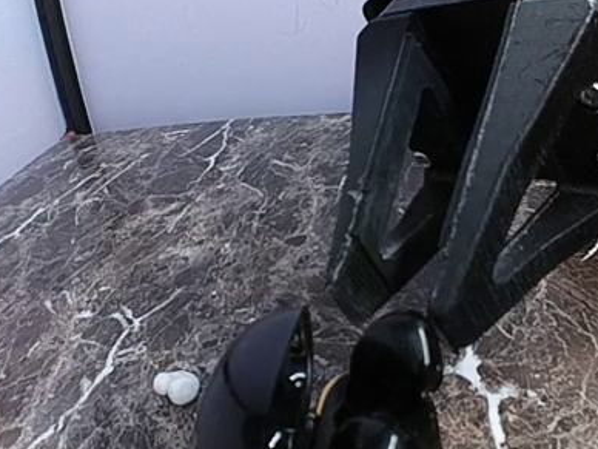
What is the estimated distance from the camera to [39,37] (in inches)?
29.44

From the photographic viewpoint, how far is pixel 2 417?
28.3 centimetres

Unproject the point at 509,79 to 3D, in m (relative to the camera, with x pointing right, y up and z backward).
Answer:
(0.044, 0.031, -0.102)

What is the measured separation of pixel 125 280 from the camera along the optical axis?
1.298 feet

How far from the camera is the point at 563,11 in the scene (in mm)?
98

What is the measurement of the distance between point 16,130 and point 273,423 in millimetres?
784

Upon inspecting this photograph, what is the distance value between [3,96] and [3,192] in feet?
0.54

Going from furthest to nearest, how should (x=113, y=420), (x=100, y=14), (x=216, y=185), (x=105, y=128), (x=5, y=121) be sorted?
(x=105, y=128)
(x=100, y=14)
(x=5, y=121)
(x=216, y=185)
(x=113, y=420)

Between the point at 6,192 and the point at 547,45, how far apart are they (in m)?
0.68

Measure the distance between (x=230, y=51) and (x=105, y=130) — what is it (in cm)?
27.6

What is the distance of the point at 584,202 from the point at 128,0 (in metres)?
0.76

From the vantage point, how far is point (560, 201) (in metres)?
0.12

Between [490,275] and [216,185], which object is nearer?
[490,275]

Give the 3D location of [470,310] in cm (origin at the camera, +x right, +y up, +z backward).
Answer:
(3.5, -1.7, -10.2)

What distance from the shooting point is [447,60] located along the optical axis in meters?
0.14

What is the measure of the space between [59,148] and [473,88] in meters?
0.72

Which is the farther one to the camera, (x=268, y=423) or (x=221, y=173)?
(x=221, y=173)

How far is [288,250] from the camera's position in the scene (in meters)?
0.39

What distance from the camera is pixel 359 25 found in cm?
65.8

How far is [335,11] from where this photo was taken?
65.7cm

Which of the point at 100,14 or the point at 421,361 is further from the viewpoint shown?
the point at 100,14

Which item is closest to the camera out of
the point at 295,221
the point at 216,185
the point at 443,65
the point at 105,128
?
the point at 443,65

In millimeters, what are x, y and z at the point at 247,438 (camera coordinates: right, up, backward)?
(-8, -32, -76)
